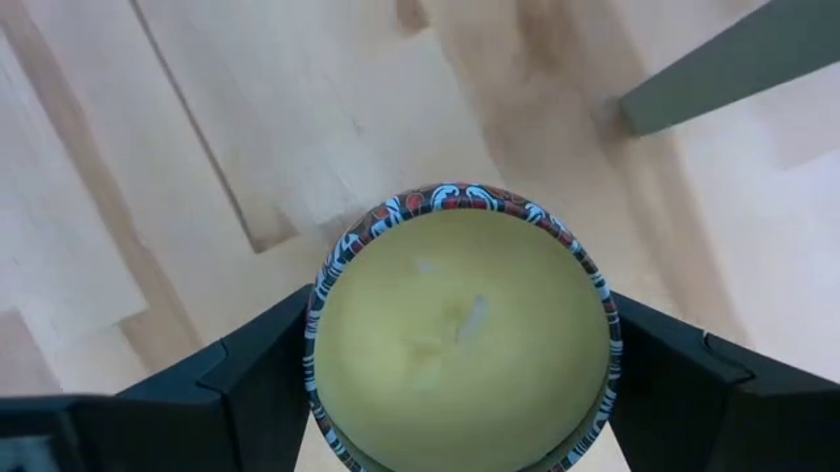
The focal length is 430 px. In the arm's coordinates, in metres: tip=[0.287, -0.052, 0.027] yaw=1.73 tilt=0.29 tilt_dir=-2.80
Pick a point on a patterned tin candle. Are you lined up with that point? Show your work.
Patterned tin candle: at (465, 336)
Going straight down, the gripper lands at: (459, 306)
Error right in the picture: about 0.001 m
Error up in the picture: about -0.001 m
Picture right, in the arm's axes = (cos(yaw), sin(yaw)) = (cos(1.73), sin(1.73)) = (-0.159, 0.987)
Picture up, in the arm's axes = (-sin(yaw), cos(yaw)) = (-0.987, -0.159)
Move = error right * picture right + error up * picture up = 0.001 * (-0.159, 0.987) + (-0.001) * (-0.987, -0.159) = (0.001, 0.001) m
Target = tip + move = (0.287, -0.052) + (0.001, 0.001) = (0.288, -0.051) m
Length of the move = sqrt(0.001^2 + 0.001^2) = 0.001 m
Lined up (within 0.02 m)? 0.001 < 0.02, so yes
